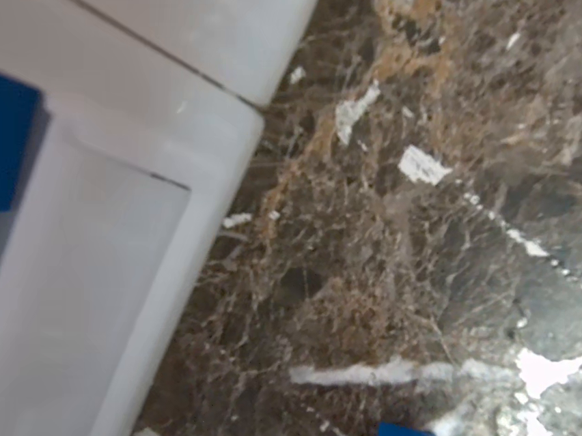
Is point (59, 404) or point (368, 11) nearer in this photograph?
point (59, 404)

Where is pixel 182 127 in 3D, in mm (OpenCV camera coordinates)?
(-15, -12, 75)

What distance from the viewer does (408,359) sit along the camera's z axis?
10.9 cm

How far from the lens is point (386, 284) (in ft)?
0.357

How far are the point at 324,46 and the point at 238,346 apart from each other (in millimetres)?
70

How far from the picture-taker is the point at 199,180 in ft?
0.261

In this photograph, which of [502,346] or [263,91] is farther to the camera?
[502,346]

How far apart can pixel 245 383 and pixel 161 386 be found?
22 mm

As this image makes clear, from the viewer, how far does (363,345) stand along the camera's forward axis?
11.1 cm

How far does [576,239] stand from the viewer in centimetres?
9.9

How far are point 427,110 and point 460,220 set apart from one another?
0.025m

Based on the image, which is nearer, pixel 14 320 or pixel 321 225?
pixel 14 320

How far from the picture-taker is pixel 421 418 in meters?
0.109

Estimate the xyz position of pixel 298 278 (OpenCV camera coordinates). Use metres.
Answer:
(0.002, 0.014, 0.113)

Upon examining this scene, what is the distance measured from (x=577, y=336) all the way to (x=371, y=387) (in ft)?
0.173

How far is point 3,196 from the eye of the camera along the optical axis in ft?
0.390

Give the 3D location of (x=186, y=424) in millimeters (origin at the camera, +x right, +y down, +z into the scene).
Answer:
(-26, 51, 121)

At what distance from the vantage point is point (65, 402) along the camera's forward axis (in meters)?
0.082

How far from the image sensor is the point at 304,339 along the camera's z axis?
4.47 inches

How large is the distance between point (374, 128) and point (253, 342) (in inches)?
2.25
